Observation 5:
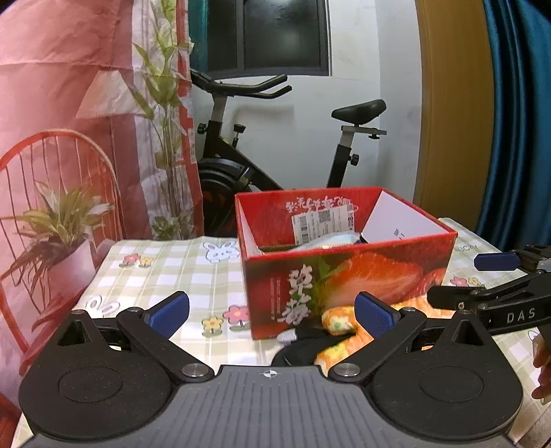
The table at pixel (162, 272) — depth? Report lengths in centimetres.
45.2

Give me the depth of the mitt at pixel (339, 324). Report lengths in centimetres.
26.1

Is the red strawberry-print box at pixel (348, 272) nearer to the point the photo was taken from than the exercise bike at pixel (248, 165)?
yes

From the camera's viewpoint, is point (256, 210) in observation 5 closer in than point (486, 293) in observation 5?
no

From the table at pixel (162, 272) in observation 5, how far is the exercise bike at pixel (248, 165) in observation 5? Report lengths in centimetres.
78.1

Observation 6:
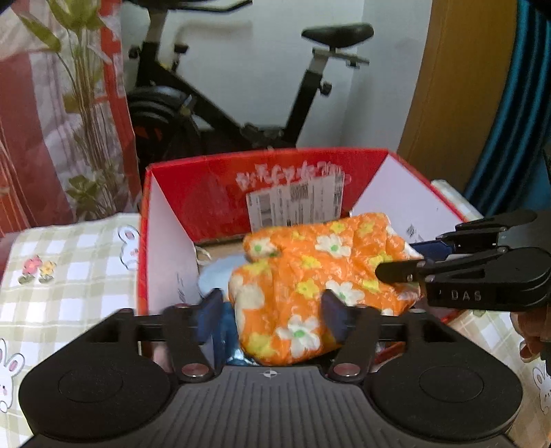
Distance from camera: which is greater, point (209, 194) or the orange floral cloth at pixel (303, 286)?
point (209, 194)

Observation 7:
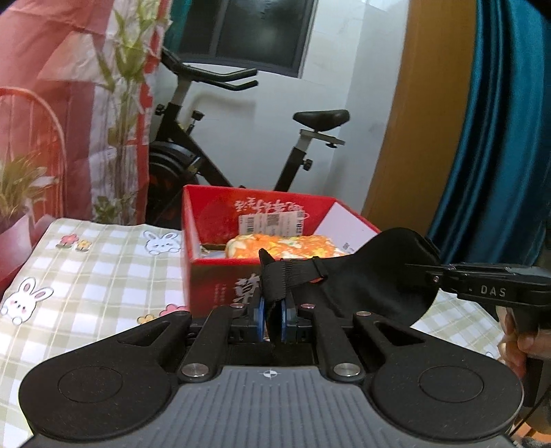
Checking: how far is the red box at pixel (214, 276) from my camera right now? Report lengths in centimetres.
24.2

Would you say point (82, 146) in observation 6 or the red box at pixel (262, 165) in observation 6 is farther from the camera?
point (82, 146) in observation 6

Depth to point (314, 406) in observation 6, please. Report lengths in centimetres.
4.7

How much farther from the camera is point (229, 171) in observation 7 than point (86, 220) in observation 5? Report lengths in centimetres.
88.9

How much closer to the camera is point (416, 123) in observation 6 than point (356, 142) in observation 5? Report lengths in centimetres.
70.7

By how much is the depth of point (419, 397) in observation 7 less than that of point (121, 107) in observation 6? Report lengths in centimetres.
59.1

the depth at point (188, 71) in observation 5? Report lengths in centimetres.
83.1

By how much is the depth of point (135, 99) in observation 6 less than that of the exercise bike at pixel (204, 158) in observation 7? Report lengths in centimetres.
33.0

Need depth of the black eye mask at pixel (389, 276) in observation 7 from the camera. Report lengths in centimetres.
20.8

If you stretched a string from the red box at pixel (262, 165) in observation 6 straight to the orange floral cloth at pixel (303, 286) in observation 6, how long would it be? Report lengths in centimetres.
14.3

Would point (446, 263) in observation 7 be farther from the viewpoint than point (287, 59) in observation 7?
no

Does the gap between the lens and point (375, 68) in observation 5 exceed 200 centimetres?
no

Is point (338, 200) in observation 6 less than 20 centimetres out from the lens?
no

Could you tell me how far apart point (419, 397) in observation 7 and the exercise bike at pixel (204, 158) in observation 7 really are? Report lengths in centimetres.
112.7

